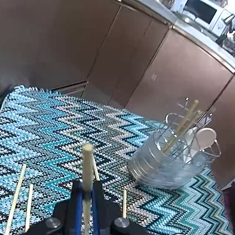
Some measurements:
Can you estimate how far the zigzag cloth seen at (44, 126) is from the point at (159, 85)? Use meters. 0.929 m
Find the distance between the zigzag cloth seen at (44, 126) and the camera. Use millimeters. 353 mm
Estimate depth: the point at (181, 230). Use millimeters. 309 mm
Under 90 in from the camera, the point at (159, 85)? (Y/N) Y
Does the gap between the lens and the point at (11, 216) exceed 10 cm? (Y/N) Y
